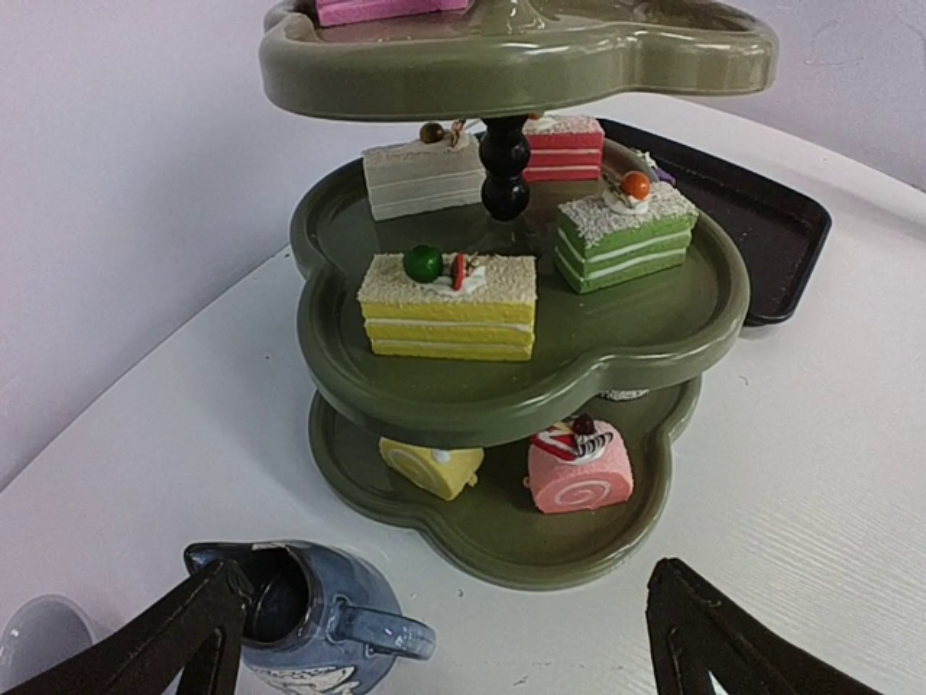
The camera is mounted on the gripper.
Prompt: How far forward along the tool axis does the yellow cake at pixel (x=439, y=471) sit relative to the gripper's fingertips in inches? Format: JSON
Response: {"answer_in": 5.8}

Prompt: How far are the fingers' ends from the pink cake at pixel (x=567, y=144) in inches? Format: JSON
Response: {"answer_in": 10.0}

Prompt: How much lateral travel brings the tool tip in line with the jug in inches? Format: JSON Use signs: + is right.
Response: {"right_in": -2.1}

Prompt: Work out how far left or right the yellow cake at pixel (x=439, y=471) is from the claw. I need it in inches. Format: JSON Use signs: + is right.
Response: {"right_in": -0.2}

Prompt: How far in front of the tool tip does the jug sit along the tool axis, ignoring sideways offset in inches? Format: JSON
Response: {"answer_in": 2.1}

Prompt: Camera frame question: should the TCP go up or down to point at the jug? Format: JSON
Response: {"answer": "down"}

